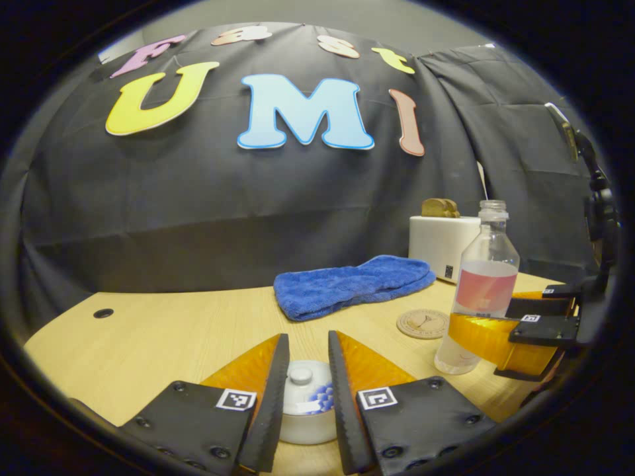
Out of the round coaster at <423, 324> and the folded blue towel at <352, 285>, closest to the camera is the round coaster.
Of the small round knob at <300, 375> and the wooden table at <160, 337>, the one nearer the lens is the small round knob.
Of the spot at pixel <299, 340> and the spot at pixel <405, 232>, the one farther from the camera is the spot at pixel <405, 232>.
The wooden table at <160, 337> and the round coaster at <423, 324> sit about 418mm from each other.
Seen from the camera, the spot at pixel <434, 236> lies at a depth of 478mm.
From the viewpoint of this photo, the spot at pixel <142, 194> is 380mm away.
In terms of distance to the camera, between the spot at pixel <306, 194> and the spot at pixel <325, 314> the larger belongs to the spot at pixel <306, 194>.
